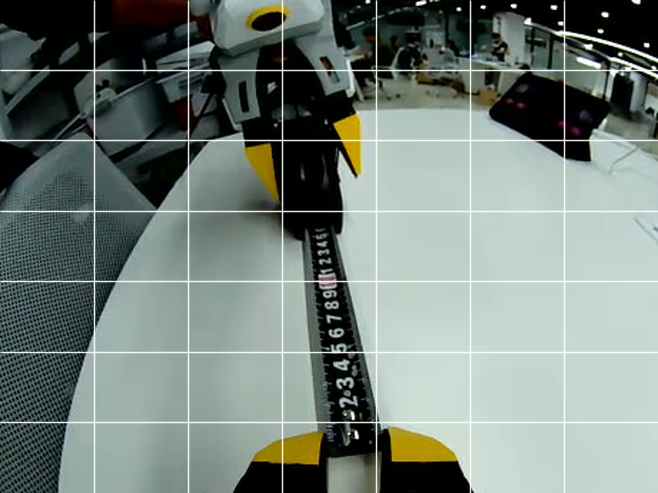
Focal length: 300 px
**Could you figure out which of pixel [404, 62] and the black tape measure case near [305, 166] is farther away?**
pixel [404, 62]

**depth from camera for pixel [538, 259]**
roughly 0.188 m

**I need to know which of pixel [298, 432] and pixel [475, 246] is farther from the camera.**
pixel [475, 246]

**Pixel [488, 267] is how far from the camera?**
roughly 0.188 m

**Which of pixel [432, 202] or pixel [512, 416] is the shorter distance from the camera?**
pixel [512, 416]

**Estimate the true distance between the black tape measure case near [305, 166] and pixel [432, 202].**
roughly 0.118 m

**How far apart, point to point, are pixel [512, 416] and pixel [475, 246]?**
roughly 0.129 m

